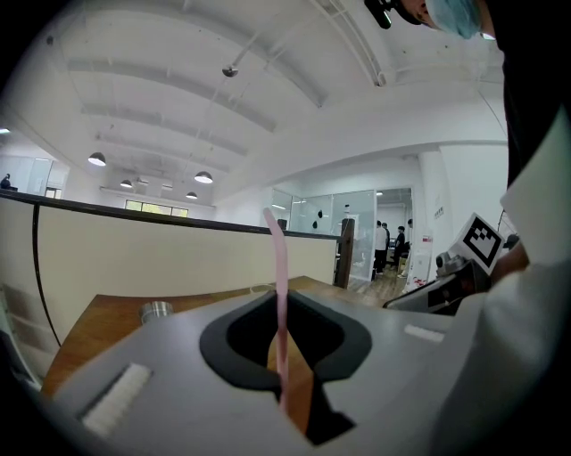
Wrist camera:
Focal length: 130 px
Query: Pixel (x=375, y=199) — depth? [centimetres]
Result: Maybe 313.6cm.
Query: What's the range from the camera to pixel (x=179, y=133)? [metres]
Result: Roughly 2.763m.
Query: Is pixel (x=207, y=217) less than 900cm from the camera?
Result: Yes
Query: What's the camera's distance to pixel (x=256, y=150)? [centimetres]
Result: The camera is 391.3cm from pixel (x=256, y=150).
